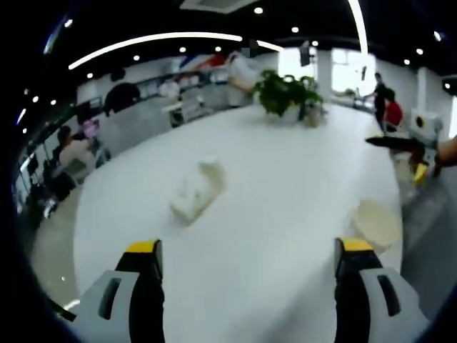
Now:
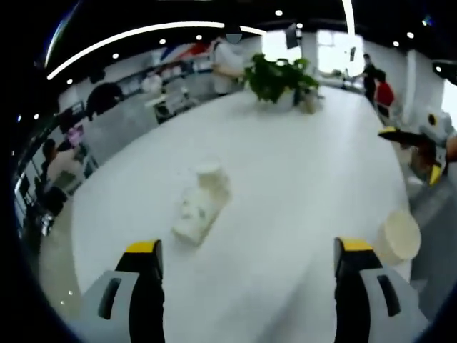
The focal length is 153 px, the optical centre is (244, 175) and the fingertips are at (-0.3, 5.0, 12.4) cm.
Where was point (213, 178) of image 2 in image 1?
[213, 169]
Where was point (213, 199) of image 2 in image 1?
[211, 187]
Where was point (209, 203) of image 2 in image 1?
[206, 188]
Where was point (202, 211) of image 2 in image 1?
[198, 193]
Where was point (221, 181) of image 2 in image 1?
[219, 173]
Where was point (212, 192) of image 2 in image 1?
[211, 180]
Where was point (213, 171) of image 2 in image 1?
[213, 163]
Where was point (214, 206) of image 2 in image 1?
[210, 192]
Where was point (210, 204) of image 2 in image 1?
[207, 189]
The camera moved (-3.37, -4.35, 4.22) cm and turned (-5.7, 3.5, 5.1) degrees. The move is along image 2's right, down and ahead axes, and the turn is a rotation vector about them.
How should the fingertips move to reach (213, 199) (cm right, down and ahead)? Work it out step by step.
In image 1: (211, 187)
Lens distortion: small
With the camera's turn undone = (211, 187) rotated by (5.7, -3.5, -5.1) degrees = (202, 175)
Shift in y = 175 - 199 = -24 px
Pixels from centre = 175 - 175 = 0 px
Depth = (focal length · move down - pixels from centre · move ahead) / shift = (153 · (-4.35) - 0 · 4.22) / (-24) = (-665.55 - 0) / (-24) = -665.55 / (-24) = 27.7 cm
Right of the camera = (x - centre x) · depth / focal length = (213 - 244) · 27.7 / 153 = -5.6 cm
Down from the camera = (y - centre y) · depth / focal length = (199 - 175) · 27.7 / 153 = 4.3 cm
From the fingertips = (right, down, depth) - fingertips = (-5.6, 4.3, 27.7) - (-0.3, 5.0, 12.4) = (-5.3, -0.7, 15.3) cm
Between the fingers? no
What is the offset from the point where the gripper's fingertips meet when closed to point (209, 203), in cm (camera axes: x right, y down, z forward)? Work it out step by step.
In image 1: (206, 188)
Lens distortion: small
With the camera's turn undone = (206, 188) rotated by (5.7, -3.5, -5.1) degrees = (197, 177)
Shift in y = 177 - 203 = -26 px
Pixels from centre = 177 - 175 = 2 px
Depth = (focal length · move down - pixels from centre · move ahead) / shift = (153 · (-4.35) - 2 · 4.22) / (-26) = (-665.55 - 8.44) / (-26) = -673.99 / (-26) = 25.9 cm
Right of the camera ≈ -6.1 cm
Down from the camera ≈ 4.8 cm
From the fingertips = (right, down, depth) - fingertips = (-6.1, 4.8, 25.9) - (-0.3, 5.0, 12.4) = (-5.8, -0.2, 13.5) cm
Between the fingers? no
